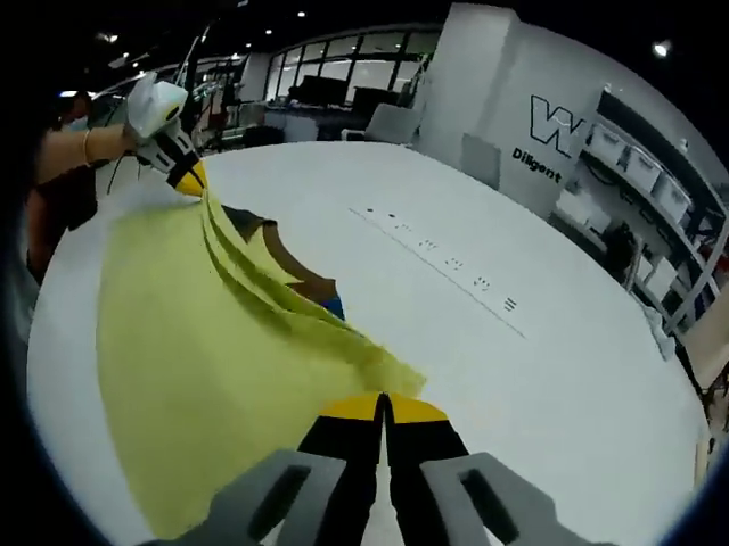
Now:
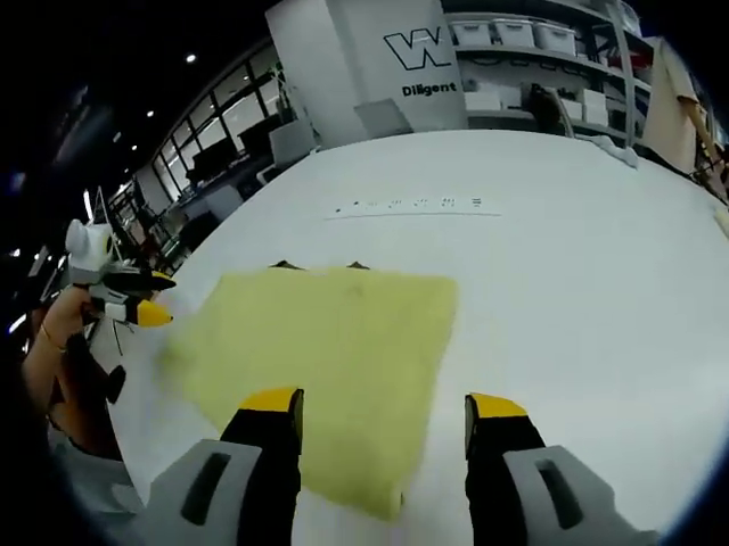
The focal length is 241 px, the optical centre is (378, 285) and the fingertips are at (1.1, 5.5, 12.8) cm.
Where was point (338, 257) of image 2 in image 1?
[324, 260]
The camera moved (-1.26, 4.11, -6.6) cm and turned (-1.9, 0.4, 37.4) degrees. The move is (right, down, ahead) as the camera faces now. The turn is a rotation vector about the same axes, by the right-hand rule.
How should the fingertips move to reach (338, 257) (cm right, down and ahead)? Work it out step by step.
Same point in image 1: (324, 260)
Lens distortion: small
With the camera's turn undone = (324, 260) rotated by (1.9, -0.4, -37.4) degrees = (316, 291)
Parallax in y = 291 - 257 = 34 px
Pixels from centre = 291 - 285 = 6 px
Depth = (focal length * move down - pixels from centre * move ahead) / parallax = (241 * 4.11 - 6 * (-6.6)) / 34 = (990.51 - (-39.6)) / 34 = 1030.11 / 34 = 30.3 cm
Right of the camera = (x - centre x) * depth / focal length = (338 - 378) * 30.3 / 241 = -5.0 cm
Down from the camera = (y - centre y) * depth / focal length = (257 - 285) * 30.3 / 241 = -3.5 cm
From the fingertips = (right, down, depth) - fingertips = (-5.0, -3.5, 30.3) - (1.1, 5.5, 12.8) = (-6.1, -9.0, 17.5) cm
Between the fingers? no
